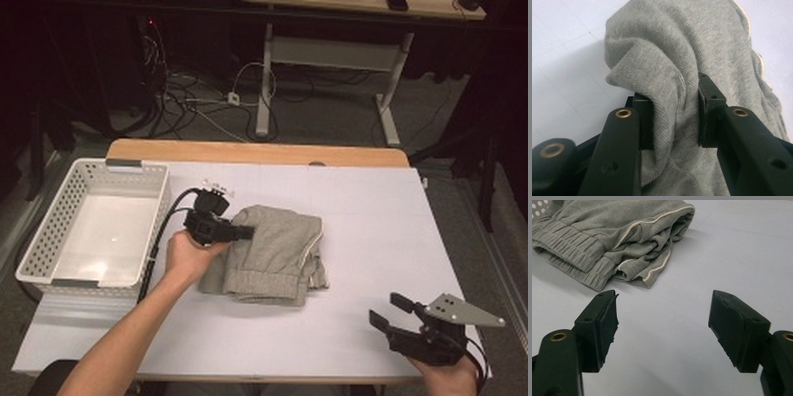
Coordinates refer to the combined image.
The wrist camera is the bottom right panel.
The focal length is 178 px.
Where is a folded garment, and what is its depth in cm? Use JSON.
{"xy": [615, 236], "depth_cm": 24.0}
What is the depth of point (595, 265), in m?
0.22
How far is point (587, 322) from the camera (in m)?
0.07
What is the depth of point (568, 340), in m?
0.07
